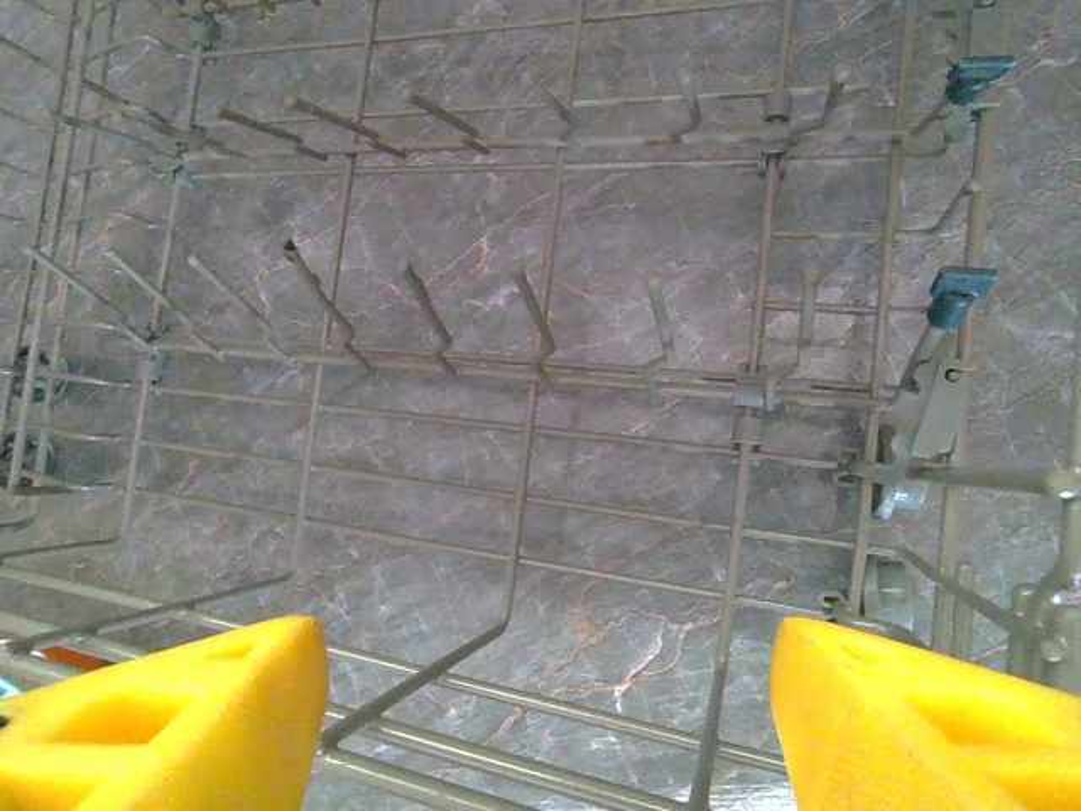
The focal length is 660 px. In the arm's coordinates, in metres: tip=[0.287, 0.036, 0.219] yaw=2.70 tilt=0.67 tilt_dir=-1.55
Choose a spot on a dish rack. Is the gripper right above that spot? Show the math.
Dish rack: pixel (470, 333)
Spot straight below the gripper: (706, 542)
Offset right in the picture ≈ -0.111 m
Offset up in the picture ≈ 0.100 m
Picture right, in the arm's axes = (cos(yaw), sin(yaw)) = (cos(2.70), sin(2.70)) = (-0.904, 0.427)
Picture up, in the arm's axes = (-sin(yaw), cos(yaw)) = (-0.427, -0.904)
Move = offset right × picture right + offset up × picture up = -0.111 × (-0.904, 0.427) + 0.100 × (-0.427, -0.904) = (0.058, -0.138) m
Target = tip + move = (0.287, 0.036) + (0.058, -0.138) = (0.345, -0.102) m
Distance to move = √(0.058² + (-0.138)²) = 0.150 m
Lined up (within 0.02 m)? 0.150 ≥ 0.02, so no
